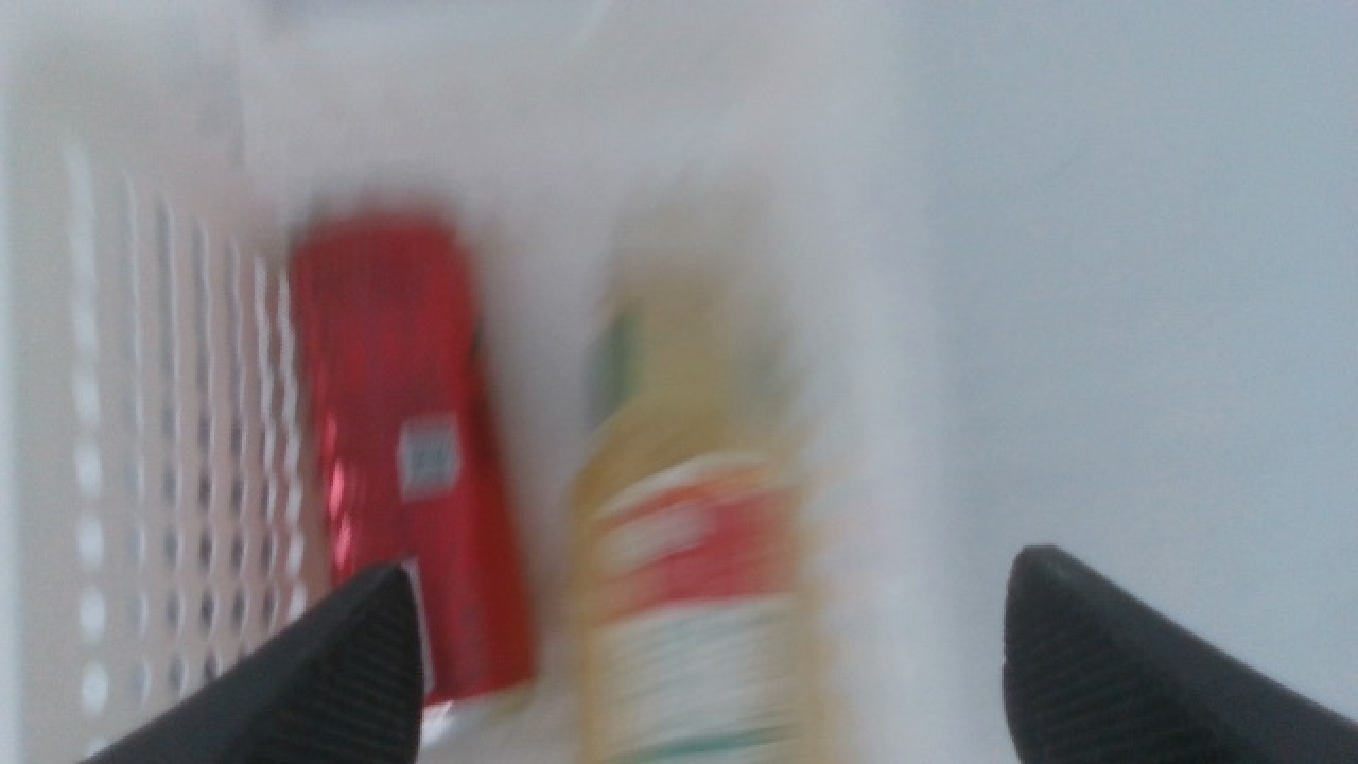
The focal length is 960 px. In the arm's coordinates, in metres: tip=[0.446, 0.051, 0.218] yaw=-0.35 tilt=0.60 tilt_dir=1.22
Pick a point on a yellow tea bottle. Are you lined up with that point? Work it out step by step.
Yellow tea bottle: at (690, 574)
Going straight down, the gripper lands at: (709, 605)
Gap right in the image ≈ -0.004 m
Gap up in the image ≈ 0.008 m
Image right, in the arm's axes = (cos(yaw), sin(yaw)) = (cos(-0.35), sin(-0.35)) = (0.939, -0.343)
Image up, in the arm's axes = (-sin(yaw), cos(yaw)) = (0.343, 0.939)
Move = gap right · image right + gap up · image up = -0.004 · (0.939, -0.343) + 0.008 · (0.343, 0.939) = (-0.001, 0.009) m
New position = tip + move = (0.446, 0.051) + (-0.001, 0.009) = (0.445, 0.060) m
Length of the move = √((-0.001)² + 0.009²) = 0.009 m
Lined up (within 0.02 m)? 0.009 < 0.02, so yes
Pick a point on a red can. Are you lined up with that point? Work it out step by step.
Red can: at (414, 499)
Going straight down, the gripper lands at: (709, 605)
Gap right in the image ≈ -0.082 m
Gap up in the image ≈ 0.033 m
Image right, in the arm's axes = (cos(yaw), sin(yaw)) = (cos(-0.35), sin(-0.35)) = (0.939, -0.343)
Image up, in the arm's axes = (-sin(yaw), cos(yaw)) = (0.343, 0.939)
Move = gap right · image right + gap up · image up = -0.082 · (0.939, -0.343) + 0.033 · (0.343, 0.939) = (-0.066, 0.059) m
New position = tip + move = (0.446, 0.051) + (-0.066, 0.059) = (0.380, 0.110) m
Length of the move = √((-0.066)² + 0.059²) = 0.089 m
Lined up (within 0.02 m)? 0.089 ≥ 0.02, so no
